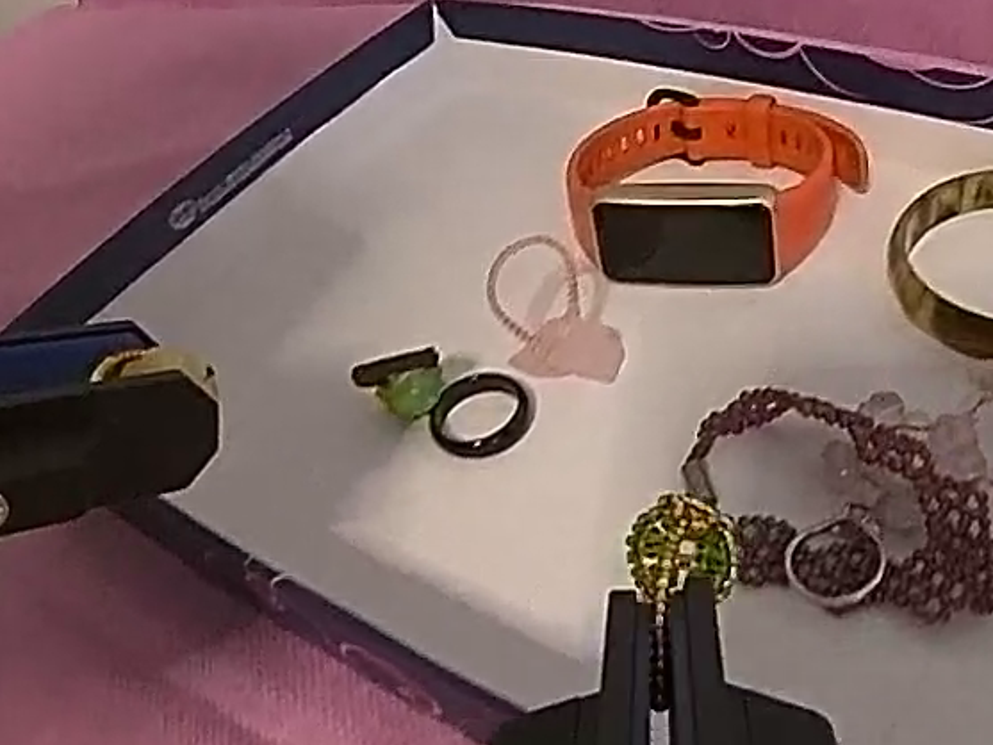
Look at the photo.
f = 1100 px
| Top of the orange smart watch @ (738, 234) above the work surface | 0.023 m |
